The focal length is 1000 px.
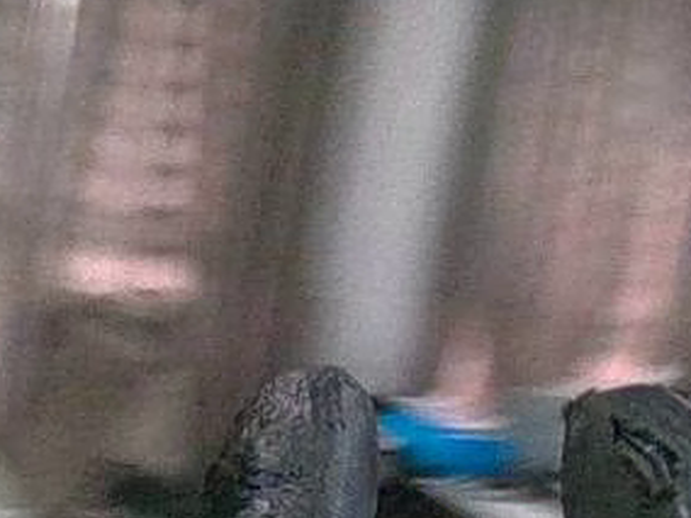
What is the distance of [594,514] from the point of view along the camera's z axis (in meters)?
0.082

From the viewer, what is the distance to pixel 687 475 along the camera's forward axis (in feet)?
0.242

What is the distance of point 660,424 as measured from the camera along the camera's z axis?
8.1 centimetres

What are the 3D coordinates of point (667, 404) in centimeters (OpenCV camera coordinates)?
(2.8, 1.3, 8.5)

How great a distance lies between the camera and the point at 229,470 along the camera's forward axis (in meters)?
0.075

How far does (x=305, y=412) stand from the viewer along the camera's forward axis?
0.082 m

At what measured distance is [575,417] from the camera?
3.56 inches

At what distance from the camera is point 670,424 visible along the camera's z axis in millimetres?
81

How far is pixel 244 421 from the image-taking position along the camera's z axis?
0.265 feet

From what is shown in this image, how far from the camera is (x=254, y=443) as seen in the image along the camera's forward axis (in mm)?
77
